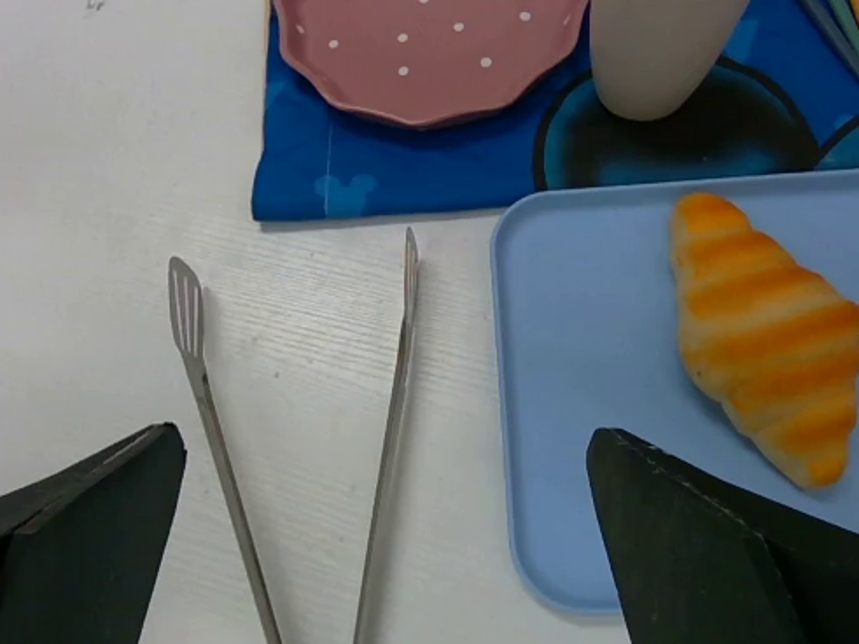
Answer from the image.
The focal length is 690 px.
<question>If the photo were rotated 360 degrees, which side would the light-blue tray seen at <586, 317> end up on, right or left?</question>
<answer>right</answer>
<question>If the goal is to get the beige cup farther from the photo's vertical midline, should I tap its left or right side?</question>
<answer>left</answer>
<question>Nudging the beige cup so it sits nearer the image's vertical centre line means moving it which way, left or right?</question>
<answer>left</answer>
